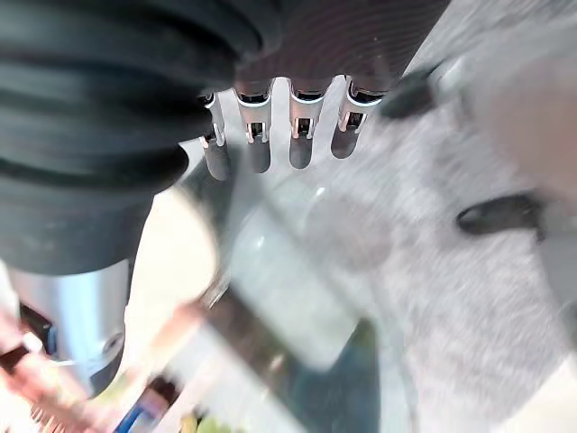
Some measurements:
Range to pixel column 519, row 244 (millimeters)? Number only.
614
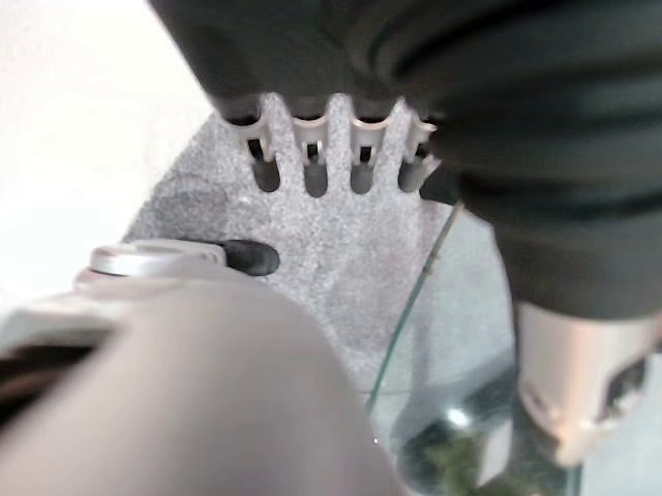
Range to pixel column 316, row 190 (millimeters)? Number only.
195
